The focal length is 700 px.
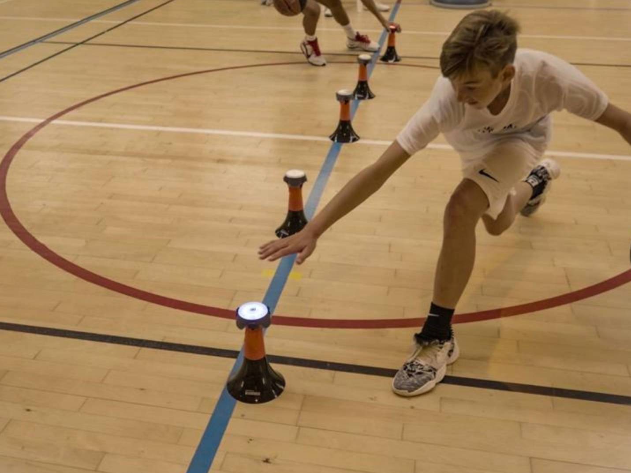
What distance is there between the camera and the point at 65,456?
2.37 m

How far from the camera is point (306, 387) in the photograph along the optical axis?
106 inches

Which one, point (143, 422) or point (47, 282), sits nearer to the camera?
point (143, 422)

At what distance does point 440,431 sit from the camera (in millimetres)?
2493

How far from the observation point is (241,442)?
8.00 ft

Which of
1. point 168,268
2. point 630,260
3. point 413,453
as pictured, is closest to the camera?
point 413,453

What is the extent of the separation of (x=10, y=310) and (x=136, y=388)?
2.84ft

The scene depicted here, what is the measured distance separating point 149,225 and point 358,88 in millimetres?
2704

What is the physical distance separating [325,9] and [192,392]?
8.03 meters

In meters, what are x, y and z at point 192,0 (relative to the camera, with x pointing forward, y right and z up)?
(10.42, -1.86, 3.59)

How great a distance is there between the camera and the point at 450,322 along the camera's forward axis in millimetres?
2811

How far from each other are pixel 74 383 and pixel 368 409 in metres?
1.14

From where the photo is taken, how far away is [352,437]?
8.09 ft

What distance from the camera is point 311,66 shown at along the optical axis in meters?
6.96

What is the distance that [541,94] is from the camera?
2.55 metres

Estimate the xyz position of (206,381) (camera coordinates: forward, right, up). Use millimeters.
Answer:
(2724, -427, -565)

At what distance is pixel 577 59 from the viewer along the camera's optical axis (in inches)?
281

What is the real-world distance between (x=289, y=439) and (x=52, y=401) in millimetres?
914

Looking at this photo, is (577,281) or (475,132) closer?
(475,132)

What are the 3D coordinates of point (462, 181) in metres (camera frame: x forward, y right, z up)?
(2.68, 0.56, 0.21)

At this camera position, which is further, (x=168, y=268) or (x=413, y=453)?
(x=168, y=268)

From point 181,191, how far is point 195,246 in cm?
75

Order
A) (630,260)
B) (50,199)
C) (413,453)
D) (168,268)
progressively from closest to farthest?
(413,453) < (630,260) < (168,268) < (50,199)
